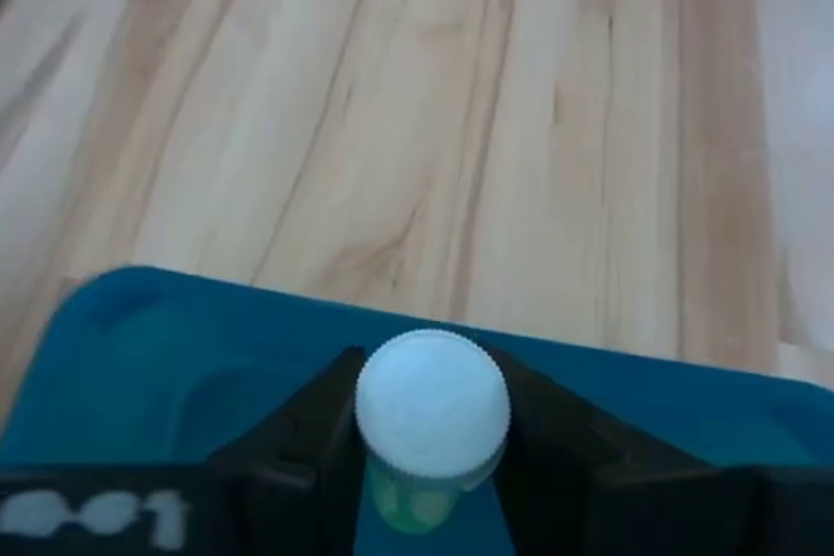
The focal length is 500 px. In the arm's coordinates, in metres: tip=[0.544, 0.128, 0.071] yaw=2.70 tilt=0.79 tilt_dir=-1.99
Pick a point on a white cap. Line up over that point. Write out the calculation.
White cap: pixel (431, 394)
Going straight down, the gripper lands at: (428, 369)
Offset right in the picture ≈ -0.002 m
Offset up in the picture ≈ -0.011 m
Picture right, in the arm's axes = (cos(yaw), sin(yaw)) = (cos(2.70), sin(2.70)) = (-0.904, 0.427)
Picture up, in the arm's axes = (-sin(yaw), cos(yaw)) = (-0.427, -0.904)
Move = offset right · picture right + offset up · picture up = -0.002 · (-0.904, 0.427) + (-0.011) · (-0.427, -0.904) = (0.007, 0.009) m
New position = tip + move = (0.544, 0.128) + (0.007, 0.009) = (0.551, 0.137) m
Length of the move = √(0.007² + 0.009²) = 0.011 m
Lined up before the move (within 0.02 m)? 0.011 < 0.02, so yes
